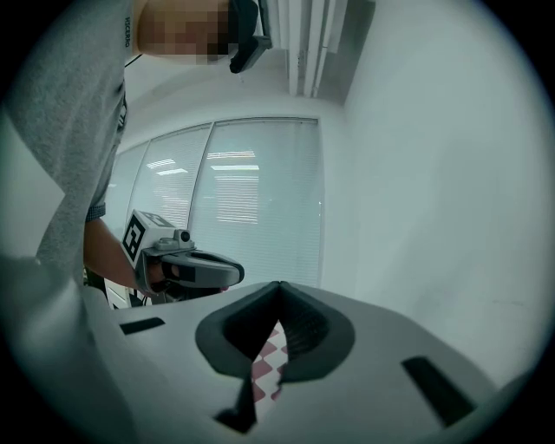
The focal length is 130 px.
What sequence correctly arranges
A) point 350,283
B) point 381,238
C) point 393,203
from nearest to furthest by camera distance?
point 393,203, point 381,238, point 350,283

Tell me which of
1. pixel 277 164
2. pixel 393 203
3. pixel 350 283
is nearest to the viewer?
pixel 393 203

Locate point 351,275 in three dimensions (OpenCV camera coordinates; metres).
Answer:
(0.511, 0.392, 0.820)

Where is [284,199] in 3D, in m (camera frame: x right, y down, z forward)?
(0.044, -0.146, 0.962)

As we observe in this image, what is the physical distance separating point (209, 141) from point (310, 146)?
0.958 m

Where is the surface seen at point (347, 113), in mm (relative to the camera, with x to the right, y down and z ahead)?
(664, -1037, 990)

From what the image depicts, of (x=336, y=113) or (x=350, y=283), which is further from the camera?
(x=336, y=113)

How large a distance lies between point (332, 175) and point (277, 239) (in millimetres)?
637

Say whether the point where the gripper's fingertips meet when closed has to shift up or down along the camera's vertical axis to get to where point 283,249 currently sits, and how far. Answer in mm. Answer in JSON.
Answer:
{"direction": "down", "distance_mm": 154}

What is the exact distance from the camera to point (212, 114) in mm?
1134

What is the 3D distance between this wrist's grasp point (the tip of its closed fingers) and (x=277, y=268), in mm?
833

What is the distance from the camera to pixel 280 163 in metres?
1.014

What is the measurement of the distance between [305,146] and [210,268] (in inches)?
45.94

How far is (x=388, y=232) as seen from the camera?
0.564 metres

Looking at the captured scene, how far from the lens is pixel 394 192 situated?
53.3 centimetres

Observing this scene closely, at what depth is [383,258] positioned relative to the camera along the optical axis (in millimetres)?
580

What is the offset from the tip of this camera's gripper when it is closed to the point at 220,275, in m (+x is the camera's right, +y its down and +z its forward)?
(-0.050, 0.001, 0.011)

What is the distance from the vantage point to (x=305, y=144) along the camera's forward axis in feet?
3.383

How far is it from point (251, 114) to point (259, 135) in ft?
0.943

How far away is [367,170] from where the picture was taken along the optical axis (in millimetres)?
773

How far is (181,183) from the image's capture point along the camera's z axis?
1.040 meters

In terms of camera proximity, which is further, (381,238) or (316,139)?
(316,139)

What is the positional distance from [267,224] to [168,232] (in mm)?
789

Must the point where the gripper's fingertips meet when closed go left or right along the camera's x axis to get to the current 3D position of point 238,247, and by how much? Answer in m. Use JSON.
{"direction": "left", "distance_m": 0.292}

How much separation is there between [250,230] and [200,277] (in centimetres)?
84.4

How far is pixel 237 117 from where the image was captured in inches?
42.68

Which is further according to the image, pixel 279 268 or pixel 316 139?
pixel 316 139
